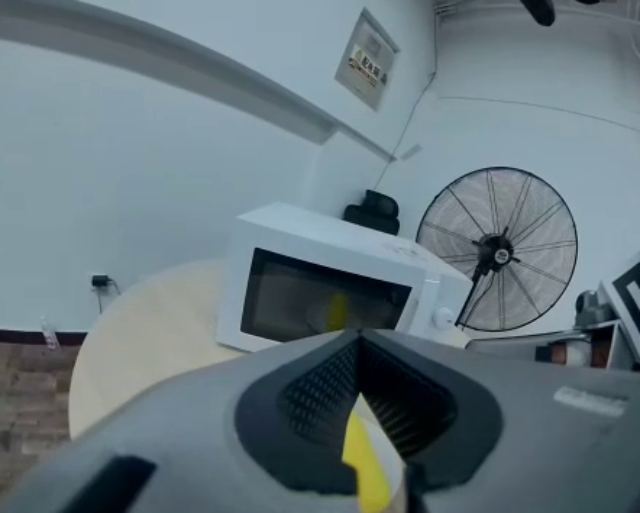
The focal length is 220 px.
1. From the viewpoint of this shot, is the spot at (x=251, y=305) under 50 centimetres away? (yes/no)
yes
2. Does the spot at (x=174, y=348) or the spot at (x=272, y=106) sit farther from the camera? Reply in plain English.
Out of the spot at (x=174, y=348) and the spot at (x=272, y=106), the one further from the camera is the spot at (x=272, y=106).
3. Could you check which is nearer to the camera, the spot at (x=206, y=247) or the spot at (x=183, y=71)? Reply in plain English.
Comparing the spot at (x=206, y=247) with the spot at (x=183, y=71), the nearer to the camera is the spot at (x=183, y=71).
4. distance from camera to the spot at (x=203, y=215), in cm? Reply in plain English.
Relative to the camera, the spot at (x=203, y=215) sits at a depth of 106.8 centimetres.
